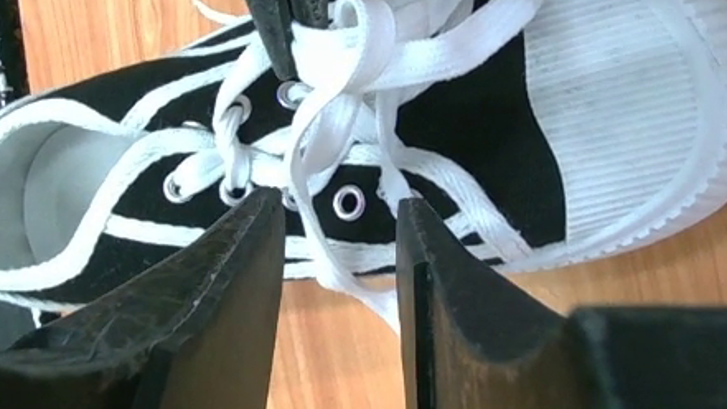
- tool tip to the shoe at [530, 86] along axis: 3.4 cm
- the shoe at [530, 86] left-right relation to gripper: Right
